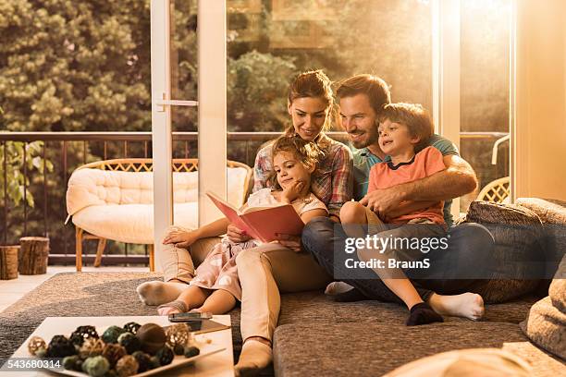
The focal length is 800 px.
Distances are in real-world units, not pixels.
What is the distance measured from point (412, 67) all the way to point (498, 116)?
0.41m

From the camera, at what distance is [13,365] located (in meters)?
1.61

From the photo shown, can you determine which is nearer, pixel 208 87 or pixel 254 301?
pixel 254 301

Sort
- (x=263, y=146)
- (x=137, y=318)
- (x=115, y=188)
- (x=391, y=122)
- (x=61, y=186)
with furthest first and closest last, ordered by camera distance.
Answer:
1. (x=61, y=186)
2. (x=115, y=188)
3. (x=263, y=146)
4. (x=391, y=122)
5. (x=137, y=318)

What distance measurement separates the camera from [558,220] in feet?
7.91

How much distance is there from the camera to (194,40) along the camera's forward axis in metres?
3.29

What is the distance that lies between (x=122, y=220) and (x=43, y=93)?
3830 millimetres

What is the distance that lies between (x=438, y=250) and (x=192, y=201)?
4.38 feet

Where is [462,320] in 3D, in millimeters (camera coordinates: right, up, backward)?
(484, -355, -2158)

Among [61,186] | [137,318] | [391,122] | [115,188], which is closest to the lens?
[137,318]

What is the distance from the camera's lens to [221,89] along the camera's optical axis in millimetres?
3254

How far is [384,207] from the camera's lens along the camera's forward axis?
8.05ft

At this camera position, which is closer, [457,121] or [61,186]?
[457,121]

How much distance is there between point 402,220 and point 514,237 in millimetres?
337

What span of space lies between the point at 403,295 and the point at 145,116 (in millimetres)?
6580

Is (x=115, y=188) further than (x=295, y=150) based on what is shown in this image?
Yes

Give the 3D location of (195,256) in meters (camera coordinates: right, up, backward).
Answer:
(-0.32, -0.25, -2.90)

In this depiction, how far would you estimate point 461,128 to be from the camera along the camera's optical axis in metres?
3.26

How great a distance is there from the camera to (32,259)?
5055 mm

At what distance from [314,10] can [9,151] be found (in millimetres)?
3489

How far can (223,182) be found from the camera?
3256 mm

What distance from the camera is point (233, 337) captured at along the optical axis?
2.25 metres

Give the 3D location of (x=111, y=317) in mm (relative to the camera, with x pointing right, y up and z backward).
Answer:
(-438, -329, -2045)
